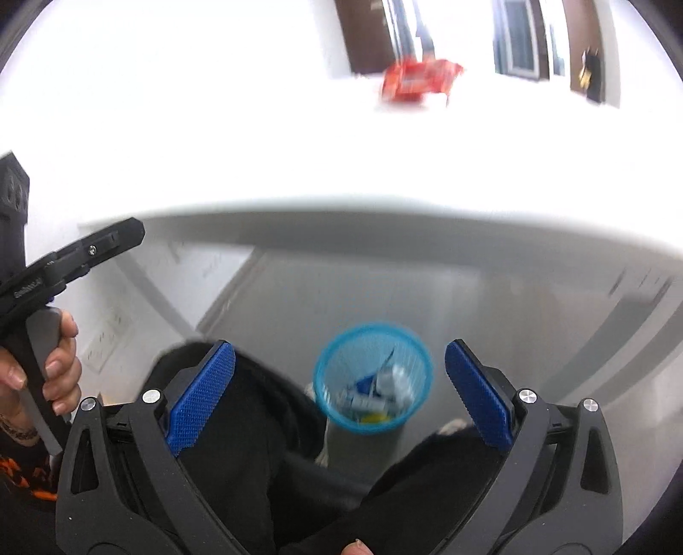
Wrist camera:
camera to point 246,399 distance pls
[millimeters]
322 mm.
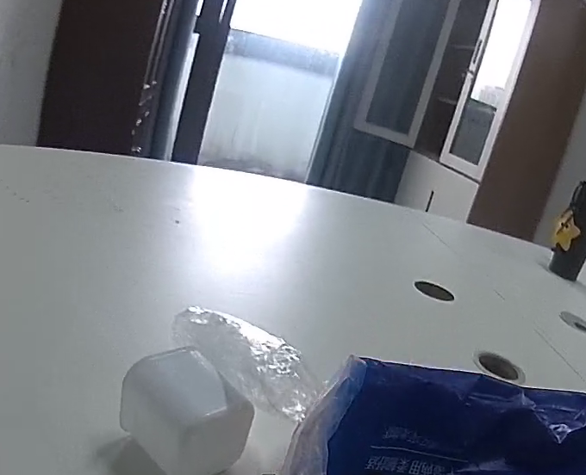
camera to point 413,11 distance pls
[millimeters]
2944 mm.
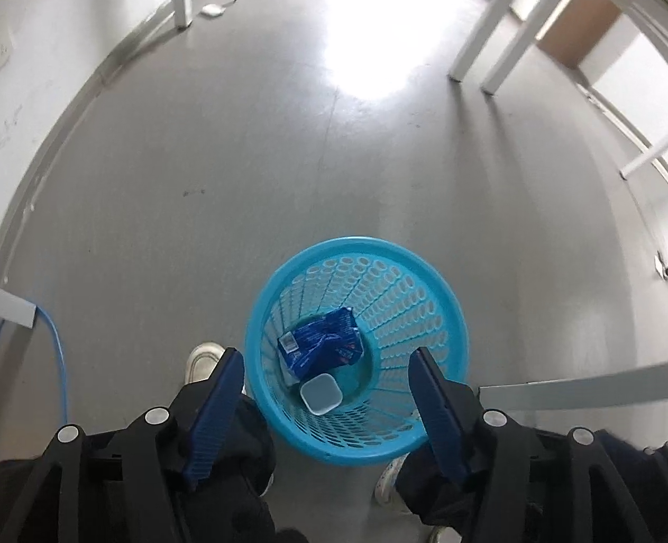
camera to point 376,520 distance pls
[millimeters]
468 mm.
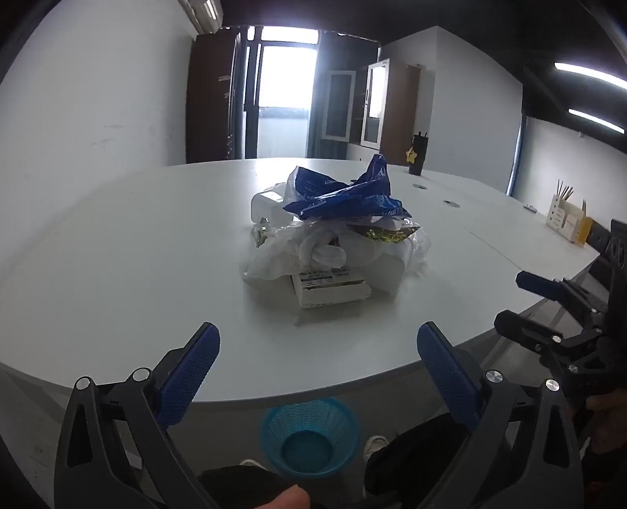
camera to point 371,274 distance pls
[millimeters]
307 mm.
